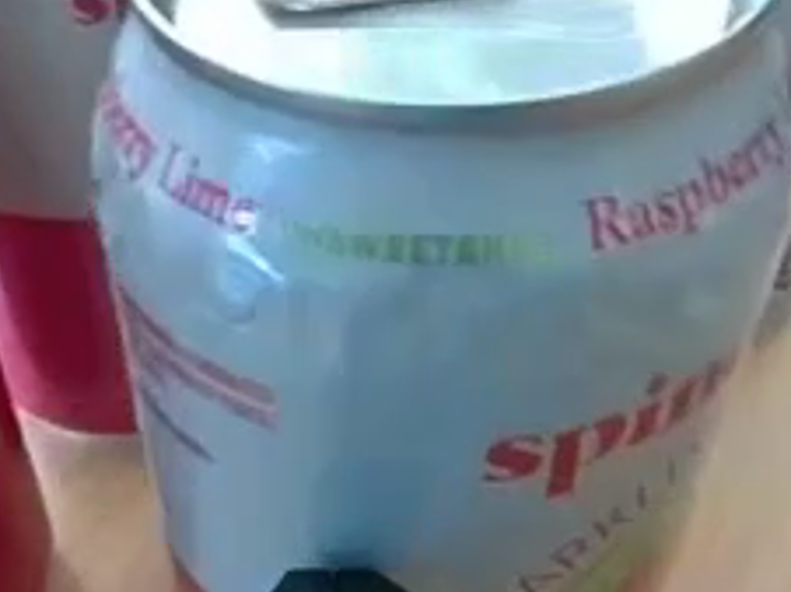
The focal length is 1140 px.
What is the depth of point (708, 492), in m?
0.206
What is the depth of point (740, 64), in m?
0.087
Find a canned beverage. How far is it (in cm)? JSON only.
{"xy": [449, 134], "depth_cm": 8.3}
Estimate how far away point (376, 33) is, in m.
0.090
